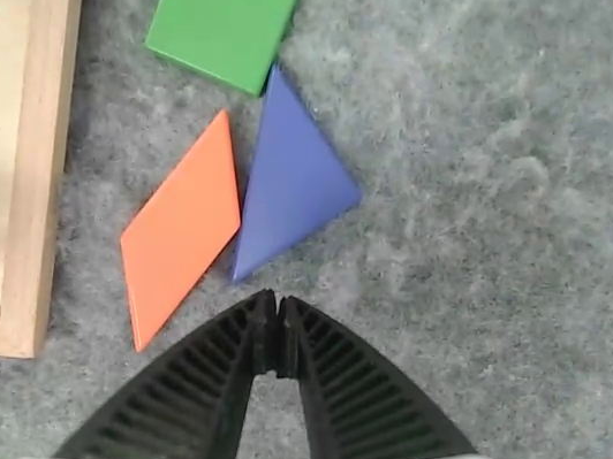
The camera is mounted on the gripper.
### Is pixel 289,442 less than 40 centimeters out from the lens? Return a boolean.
True

